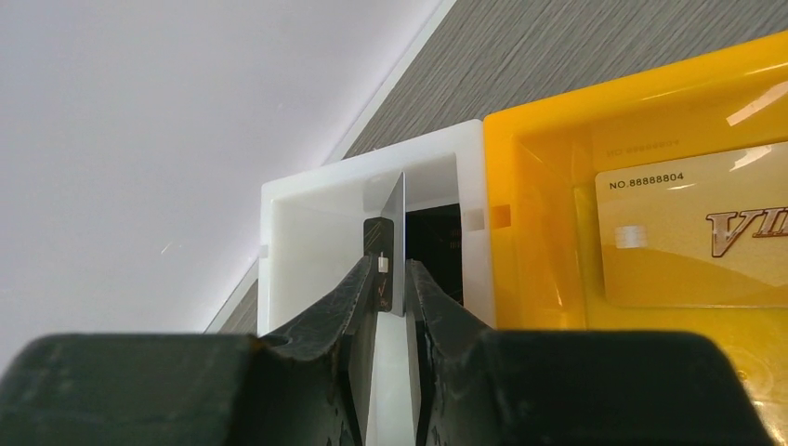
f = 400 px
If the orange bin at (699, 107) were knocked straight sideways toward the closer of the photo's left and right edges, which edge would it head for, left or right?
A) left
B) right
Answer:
B)
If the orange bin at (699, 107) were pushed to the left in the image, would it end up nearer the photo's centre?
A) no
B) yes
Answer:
B)
